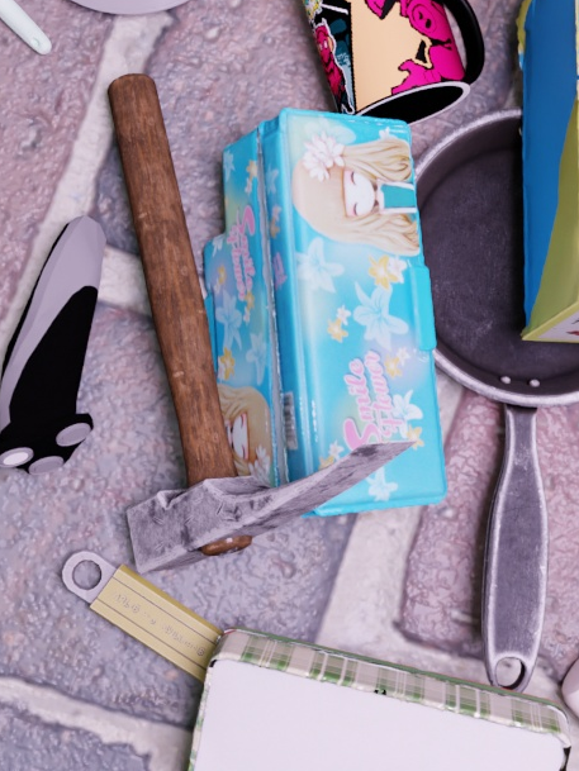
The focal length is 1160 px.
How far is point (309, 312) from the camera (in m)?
0.649
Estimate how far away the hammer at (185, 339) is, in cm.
65.7
